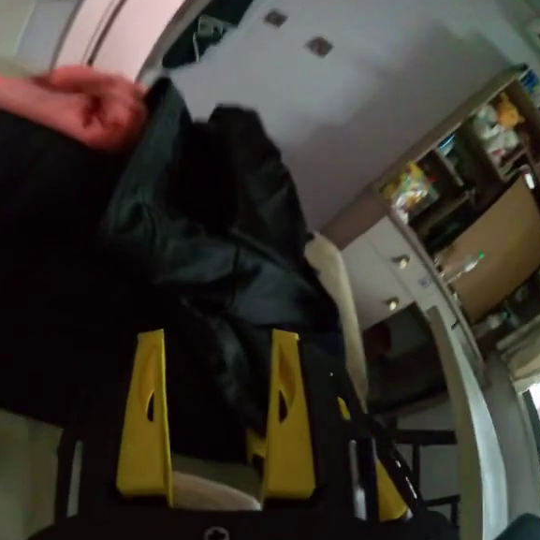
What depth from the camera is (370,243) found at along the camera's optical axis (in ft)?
4.050

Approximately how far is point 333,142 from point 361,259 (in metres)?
0.793

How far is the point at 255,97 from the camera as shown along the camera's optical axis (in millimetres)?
1512

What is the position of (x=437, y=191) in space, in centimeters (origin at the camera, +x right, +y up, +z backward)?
(101.0, 51.2, -142.6)

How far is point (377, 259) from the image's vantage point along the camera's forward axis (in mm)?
1262

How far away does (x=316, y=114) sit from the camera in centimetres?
150.9

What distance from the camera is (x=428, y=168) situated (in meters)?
1.386

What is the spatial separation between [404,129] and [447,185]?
0.411 metres

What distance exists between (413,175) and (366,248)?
0.540 m

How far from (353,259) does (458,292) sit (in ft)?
2.558

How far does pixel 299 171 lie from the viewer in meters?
1.697

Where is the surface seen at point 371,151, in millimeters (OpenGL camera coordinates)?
(634, 752, -1539)

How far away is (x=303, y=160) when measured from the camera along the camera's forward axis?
1659 mm

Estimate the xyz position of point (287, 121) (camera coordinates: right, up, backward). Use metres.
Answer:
(0.135, 0.938, -1.558)

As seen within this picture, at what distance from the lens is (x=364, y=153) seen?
1.555 m

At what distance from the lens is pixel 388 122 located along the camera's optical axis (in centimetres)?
143.2
